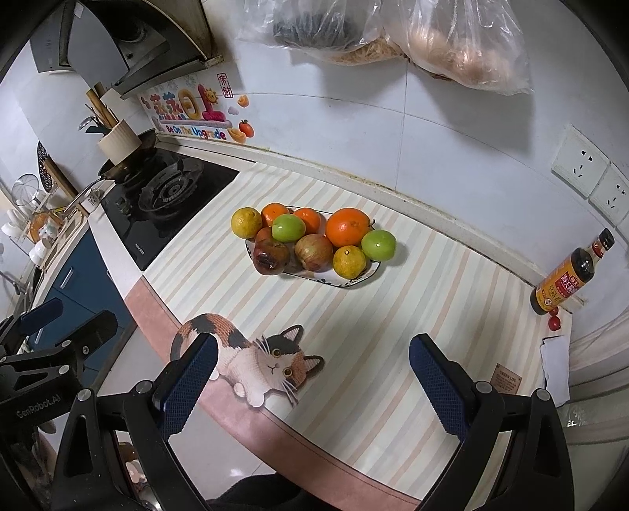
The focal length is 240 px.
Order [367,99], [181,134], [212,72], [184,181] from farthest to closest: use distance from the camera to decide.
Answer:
[181,134] > [184,181] > [212,72] > [367,99]

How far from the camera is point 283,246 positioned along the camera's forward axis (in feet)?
1.358

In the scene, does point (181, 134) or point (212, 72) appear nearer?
point (212, 72)

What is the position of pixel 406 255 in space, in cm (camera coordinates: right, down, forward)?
(18.4, 0.0, 46.2)

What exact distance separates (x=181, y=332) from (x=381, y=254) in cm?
41.5

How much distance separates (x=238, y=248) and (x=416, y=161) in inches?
16.25

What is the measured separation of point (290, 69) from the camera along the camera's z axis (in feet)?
1.261

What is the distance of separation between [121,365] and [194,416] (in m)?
0.703

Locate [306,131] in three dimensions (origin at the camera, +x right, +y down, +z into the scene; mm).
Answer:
(-19, -288, 512)

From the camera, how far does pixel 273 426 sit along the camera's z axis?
318 mm

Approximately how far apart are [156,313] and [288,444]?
1.291 ft

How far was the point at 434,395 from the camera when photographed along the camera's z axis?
0.082m

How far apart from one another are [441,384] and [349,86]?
17.82 inches

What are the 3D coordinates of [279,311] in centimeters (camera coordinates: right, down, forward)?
(-6.3, 10.2, 43.1)

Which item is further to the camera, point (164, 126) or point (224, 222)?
point (164, 126)

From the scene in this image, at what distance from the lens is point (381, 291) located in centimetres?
42.9

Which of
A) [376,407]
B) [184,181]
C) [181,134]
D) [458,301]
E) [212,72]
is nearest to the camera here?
[376,407]

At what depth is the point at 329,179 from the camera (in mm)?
585

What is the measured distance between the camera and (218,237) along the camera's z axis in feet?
1.805

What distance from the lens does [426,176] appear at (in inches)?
16.52

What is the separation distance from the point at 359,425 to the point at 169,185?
834 mm

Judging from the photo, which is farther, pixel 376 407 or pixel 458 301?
pixel 458 301

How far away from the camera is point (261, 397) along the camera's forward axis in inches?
13.70
